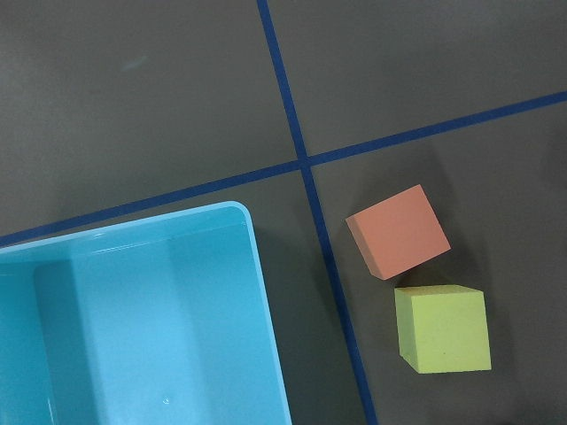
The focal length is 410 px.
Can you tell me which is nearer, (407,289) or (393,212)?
(393,212)

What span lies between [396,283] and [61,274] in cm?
33.3

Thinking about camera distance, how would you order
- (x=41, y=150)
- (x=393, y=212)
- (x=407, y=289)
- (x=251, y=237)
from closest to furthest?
(x=251, y=237)
(x=393, y=212)
(x=407, y=289)
(x=41, y=150)

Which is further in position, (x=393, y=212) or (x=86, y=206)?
(x=86, y=206)

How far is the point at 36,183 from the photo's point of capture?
16.45 inches

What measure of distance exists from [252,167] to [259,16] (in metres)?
0.157

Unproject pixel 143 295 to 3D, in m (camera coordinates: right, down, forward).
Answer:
(-0.138, 0.080, 0.407)

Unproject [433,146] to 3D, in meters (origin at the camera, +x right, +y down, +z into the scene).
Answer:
(0.150, -0.068, 0.410)

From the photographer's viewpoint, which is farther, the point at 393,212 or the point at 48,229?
the point at 48,229

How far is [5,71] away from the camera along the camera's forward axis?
0.425 m

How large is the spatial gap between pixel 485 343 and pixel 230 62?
13.85 inches

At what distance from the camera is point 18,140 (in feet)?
1.380

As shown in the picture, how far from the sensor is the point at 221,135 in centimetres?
41.6

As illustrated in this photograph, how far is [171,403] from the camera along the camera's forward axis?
40.1 centimetres

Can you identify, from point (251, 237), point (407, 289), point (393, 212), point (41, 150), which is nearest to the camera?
point (251, 237)

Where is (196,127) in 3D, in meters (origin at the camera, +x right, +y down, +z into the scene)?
(-0.088, -0.088, 0.417)

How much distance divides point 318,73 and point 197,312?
0.269 meters

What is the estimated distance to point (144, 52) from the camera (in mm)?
422

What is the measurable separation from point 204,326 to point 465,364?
0.238 m

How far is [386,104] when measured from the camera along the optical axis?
0.414 m

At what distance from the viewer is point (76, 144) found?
1.374 ft

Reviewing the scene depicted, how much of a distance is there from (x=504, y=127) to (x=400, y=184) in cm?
11.9

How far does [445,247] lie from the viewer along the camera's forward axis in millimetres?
347
